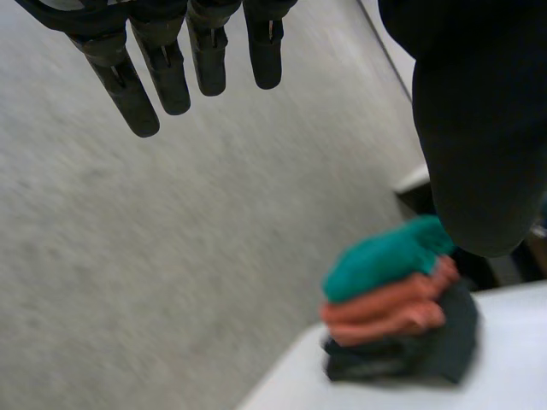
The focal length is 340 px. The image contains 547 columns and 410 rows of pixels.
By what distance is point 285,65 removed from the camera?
53.48 inches

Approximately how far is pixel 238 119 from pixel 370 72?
1390mm

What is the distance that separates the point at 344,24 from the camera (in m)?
2.07

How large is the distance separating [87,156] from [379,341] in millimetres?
636

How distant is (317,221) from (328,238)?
0.07 metres

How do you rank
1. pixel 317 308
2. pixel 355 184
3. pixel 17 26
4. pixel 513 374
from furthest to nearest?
pixel 355 184 → pixel 317 308 → pixel 17 26 → pixel 513 374

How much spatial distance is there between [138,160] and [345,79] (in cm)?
134.2

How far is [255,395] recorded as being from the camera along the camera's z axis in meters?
0.71

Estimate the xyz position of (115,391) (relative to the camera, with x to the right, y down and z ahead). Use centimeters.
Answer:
(-26.6, 30.9, 55.8)

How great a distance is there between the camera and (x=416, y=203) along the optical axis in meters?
1.77

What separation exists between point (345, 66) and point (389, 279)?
1.59m

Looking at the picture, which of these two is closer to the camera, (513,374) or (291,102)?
(513,374)

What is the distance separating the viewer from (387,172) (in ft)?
5.57

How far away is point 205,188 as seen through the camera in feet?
2.79

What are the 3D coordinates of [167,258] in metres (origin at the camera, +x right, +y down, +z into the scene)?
(-0.227, 0.107, 0.710)

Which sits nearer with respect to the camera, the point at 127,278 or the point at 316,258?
the point at 127,278

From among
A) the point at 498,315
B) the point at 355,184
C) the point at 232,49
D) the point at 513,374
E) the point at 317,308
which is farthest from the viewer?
the point at 355,184

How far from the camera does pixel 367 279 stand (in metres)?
0.54

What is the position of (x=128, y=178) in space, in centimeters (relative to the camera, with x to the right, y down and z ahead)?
(-31.0, -6.2, 71.2)

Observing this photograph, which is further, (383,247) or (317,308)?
(317,308)

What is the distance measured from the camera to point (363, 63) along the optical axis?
2.06 m

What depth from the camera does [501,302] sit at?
0.58m

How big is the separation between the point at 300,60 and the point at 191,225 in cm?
101.8
